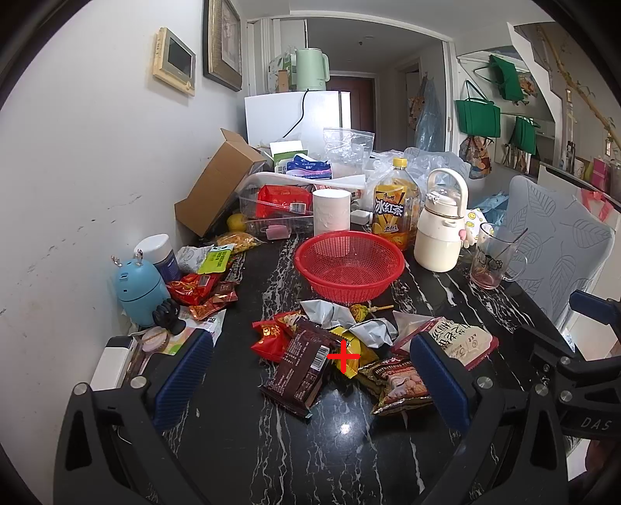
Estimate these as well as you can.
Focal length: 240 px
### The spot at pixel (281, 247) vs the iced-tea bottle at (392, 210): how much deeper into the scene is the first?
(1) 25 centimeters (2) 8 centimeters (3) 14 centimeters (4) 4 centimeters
(2) 8 centimeters

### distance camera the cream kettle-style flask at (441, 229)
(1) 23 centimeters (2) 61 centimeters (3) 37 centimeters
(3) 37 centimeters

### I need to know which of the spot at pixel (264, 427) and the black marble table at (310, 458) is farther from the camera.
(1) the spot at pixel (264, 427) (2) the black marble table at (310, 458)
(1) the spot at pixel (264, 427)

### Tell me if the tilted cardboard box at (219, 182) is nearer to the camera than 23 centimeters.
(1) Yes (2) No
(2) No

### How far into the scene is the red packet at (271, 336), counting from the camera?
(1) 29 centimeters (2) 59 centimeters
(1) 29 centimeters

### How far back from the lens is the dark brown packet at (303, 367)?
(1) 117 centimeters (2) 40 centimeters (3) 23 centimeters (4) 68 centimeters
(3) 23 centimeters

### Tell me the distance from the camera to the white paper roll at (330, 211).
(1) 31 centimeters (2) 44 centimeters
(2) 44 centimeters

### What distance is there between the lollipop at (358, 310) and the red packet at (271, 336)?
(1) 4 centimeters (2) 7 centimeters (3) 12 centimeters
(3) 12 centimeters

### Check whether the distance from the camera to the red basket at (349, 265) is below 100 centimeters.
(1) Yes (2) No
(1) Yes

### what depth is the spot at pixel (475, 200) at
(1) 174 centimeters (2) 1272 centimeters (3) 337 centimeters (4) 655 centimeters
(1) 174 centimeters

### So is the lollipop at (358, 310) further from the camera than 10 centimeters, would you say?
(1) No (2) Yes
(2) Yes

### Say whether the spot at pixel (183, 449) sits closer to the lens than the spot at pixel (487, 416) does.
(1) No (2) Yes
(1) No

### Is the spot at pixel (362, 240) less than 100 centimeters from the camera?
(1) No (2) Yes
(2) Yes

